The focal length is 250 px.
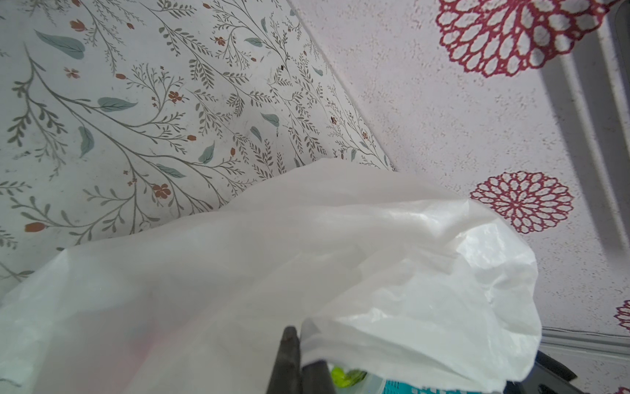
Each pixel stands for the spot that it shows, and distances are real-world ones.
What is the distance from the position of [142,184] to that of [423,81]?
487 millimetres

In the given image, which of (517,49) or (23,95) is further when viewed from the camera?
(517,49)

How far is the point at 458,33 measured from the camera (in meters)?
0.41

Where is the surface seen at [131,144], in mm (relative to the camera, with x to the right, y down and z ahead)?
(-182, -48, 233)

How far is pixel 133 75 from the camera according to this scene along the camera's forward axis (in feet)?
0.81

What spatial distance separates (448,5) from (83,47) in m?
0.48

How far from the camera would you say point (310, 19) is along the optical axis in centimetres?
48.4

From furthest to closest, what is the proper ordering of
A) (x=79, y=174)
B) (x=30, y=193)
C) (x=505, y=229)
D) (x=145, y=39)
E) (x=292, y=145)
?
(x=292, y=145)
(x=145, y=39)
(x=79, y=174)
(x=30, y=193)
(x=505, y=229)

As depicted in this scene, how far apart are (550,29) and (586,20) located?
34 millimetres

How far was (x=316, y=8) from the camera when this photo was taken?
47.0cm

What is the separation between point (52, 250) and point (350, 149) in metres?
0.42

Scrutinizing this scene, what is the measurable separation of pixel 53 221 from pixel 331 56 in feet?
1.65

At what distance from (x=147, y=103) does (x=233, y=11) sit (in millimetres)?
202

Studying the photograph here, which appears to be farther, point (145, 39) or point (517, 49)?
point (517, 49)

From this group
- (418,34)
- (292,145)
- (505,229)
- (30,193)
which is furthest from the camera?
(418,34)

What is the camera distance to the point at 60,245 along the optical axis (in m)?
0.18

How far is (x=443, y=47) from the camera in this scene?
43.2 centimetres

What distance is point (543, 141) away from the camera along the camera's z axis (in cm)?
46.1

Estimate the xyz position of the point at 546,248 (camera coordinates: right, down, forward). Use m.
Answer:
(0.524, 0.109, 0.585)

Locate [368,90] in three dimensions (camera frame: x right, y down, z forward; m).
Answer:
(0.111, -0.212, 0.530)

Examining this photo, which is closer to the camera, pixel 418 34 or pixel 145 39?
pixel 145 39

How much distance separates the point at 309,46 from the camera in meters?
0.46

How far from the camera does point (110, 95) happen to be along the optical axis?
230mm
